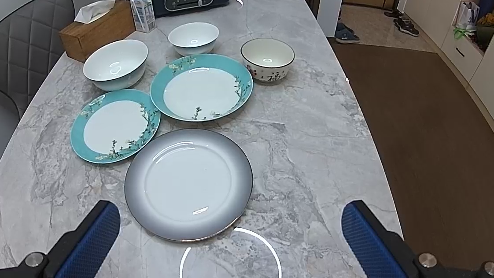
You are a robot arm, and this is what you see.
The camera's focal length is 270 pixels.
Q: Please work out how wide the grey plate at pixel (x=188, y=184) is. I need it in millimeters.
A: 203
